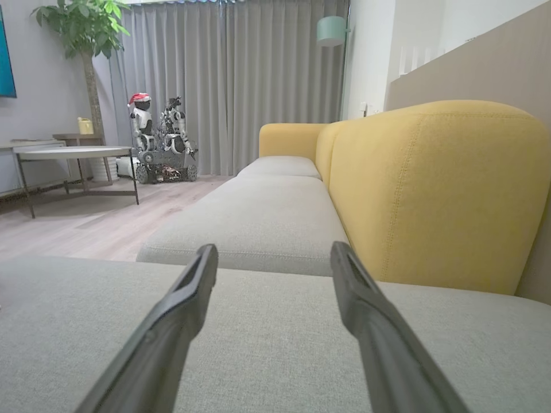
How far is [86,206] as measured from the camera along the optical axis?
223.3cm

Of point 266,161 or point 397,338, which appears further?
point 266,161

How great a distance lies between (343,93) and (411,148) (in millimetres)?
3251

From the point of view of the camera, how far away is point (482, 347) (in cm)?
31.2

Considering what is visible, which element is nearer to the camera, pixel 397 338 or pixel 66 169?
pixel 397 338

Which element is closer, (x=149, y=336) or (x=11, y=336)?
(x=149, y=336)

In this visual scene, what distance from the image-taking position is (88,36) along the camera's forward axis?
9.450ft

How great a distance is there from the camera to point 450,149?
516mm

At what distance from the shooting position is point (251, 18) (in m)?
3.470

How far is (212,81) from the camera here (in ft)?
12.013

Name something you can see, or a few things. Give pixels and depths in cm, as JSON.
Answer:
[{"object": "low table", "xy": [75, 154], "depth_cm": 191.9}]

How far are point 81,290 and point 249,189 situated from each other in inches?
33.35

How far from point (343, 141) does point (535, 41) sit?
2.243ft

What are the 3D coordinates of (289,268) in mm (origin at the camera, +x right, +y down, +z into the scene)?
(32, 143, 645)

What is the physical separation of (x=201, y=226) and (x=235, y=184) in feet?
1.996

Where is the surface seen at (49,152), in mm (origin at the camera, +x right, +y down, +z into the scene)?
(-1540, -372, 1901)

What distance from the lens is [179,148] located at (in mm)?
3414

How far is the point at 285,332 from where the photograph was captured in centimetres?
32.0
